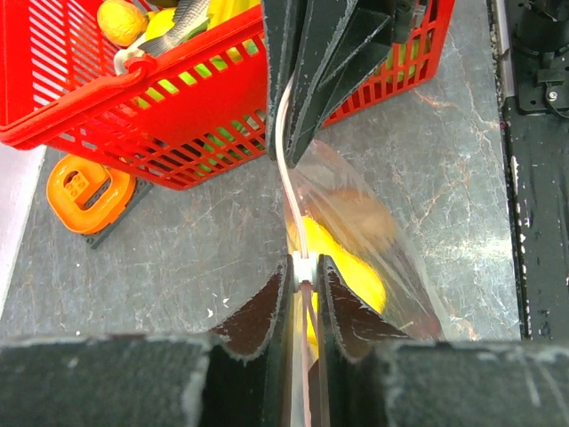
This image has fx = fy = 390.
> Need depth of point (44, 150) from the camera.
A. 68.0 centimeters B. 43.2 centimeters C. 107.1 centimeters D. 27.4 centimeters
A.
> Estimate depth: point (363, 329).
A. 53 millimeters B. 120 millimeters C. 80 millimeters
C.
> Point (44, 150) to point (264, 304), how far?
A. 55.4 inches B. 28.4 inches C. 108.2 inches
B.
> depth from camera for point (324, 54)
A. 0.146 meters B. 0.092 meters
A.
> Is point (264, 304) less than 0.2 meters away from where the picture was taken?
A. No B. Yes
B.
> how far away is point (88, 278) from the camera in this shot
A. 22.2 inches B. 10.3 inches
A.
